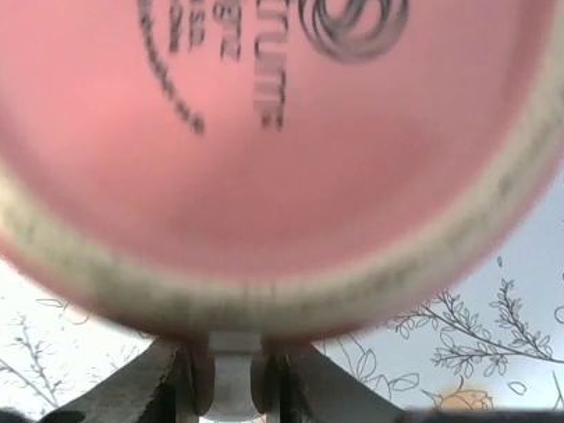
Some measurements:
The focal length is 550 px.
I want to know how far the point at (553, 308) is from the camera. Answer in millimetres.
194 millimetres from the camera.
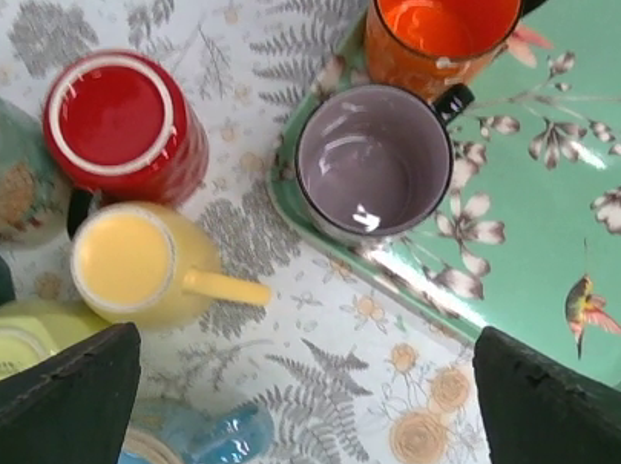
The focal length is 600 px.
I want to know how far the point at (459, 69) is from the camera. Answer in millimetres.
357 millimetres from the camera.
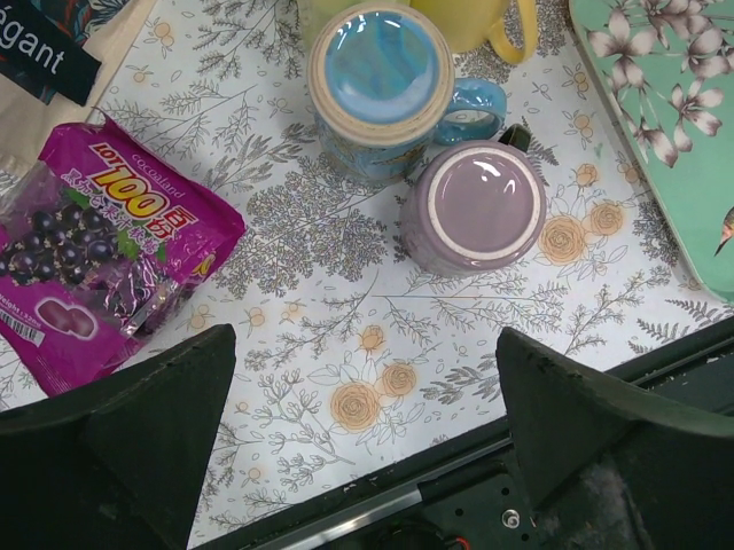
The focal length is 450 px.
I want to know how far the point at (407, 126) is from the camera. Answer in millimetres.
247 millimetres from the camera.
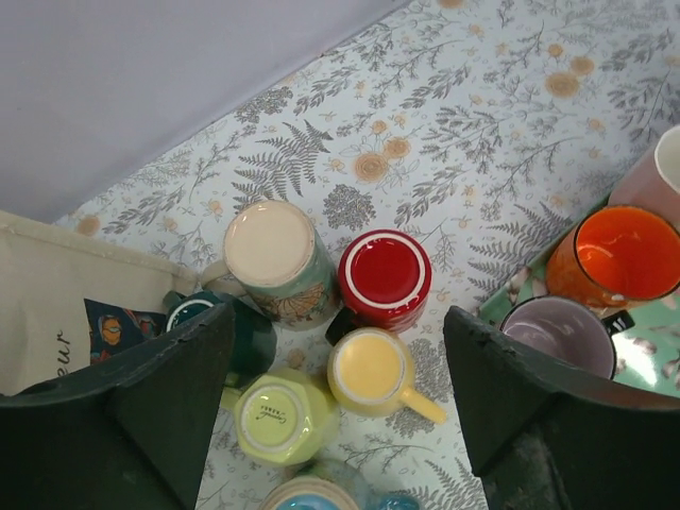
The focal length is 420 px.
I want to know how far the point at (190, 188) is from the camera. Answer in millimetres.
511 millimetres from the camera.
